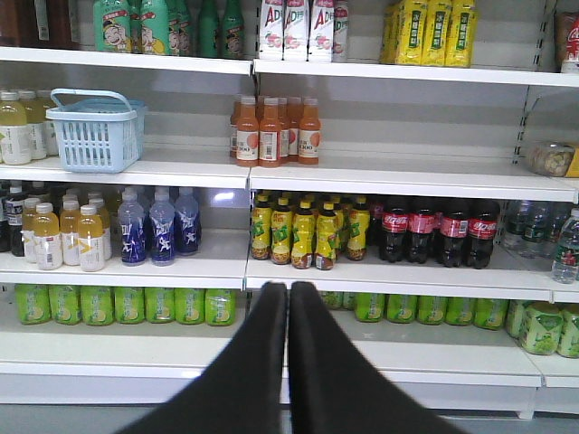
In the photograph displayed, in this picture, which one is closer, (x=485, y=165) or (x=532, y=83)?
(x=532, y=83)

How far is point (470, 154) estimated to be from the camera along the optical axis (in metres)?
1.529

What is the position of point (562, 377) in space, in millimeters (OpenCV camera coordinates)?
(813, 516, 1330)

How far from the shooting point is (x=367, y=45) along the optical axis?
55.72 inches

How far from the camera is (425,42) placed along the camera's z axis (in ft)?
3.856

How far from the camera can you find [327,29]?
1.157 meters

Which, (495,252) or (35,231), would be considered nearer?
(35,231)

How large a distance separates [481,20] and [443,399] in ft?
3.793

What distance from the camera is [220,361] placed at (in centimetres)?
7.8

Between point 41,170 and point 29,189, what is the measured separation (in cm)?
21.9

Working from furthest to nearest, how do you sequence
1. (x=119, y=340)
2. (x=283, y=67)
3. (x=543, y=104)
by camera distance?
(x=543, y=104) → (x=119, y=340) → (x=283, y=67)

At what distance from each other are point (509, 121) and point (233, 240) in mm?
1004

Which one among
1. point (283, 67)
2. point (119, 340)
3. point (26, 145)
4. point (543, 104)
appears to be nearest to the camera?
point (283, 67)

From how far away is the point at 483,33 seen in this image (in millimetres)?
1392

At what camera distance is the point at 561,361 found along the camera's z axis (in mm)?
1392

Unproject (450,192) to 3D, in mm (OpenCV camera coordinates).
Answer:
(440, -30, 1206)

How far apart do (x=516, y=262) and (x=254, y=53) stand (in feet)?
3.537

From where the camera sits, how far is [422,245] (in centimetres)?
139.5

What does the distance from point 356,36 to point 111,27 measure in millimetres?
723

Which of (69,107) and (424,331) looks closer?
(69,107)

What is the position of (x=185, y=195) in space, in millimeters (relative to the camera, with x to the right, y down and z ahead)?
(-305, -23, 1356)

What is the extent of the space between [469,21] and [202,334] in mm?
1185

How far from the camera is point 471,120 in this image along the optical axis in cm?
149.6
